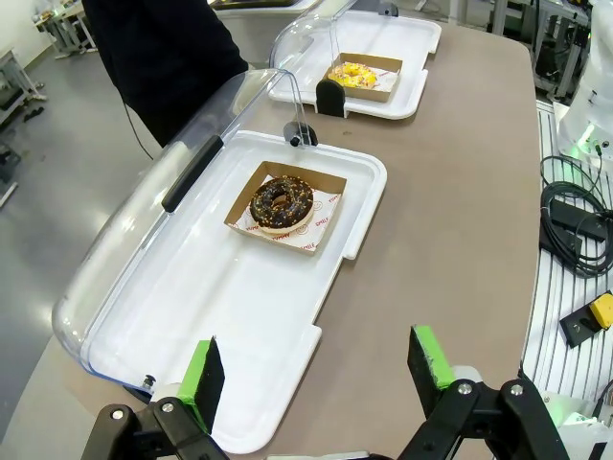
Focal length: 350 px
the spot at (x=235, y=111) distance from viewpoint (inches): 14.9
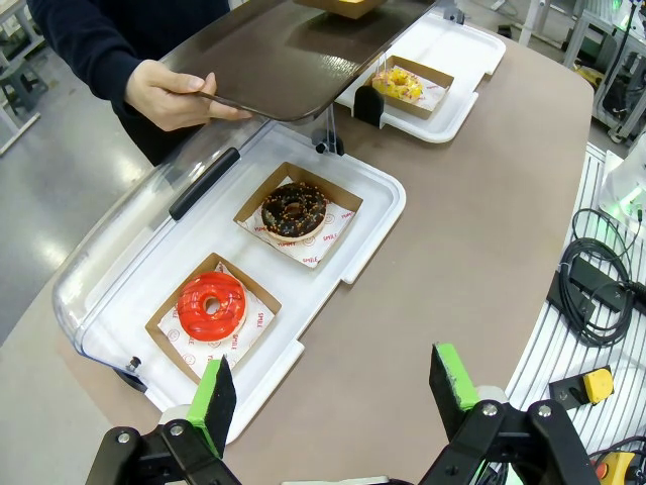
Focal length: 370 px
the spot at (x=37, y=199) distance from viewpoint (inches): 71.4
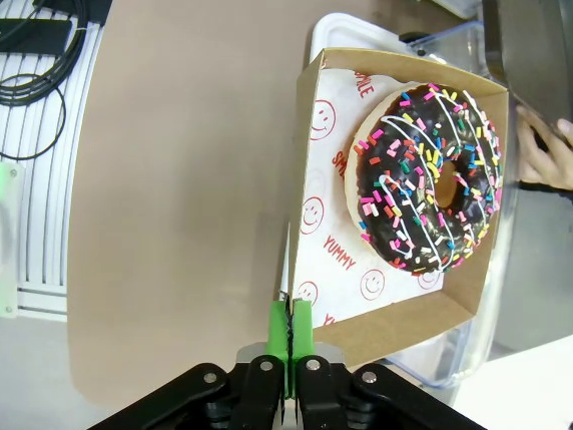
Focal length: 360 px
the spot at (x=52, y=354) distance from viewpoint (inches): 38.8
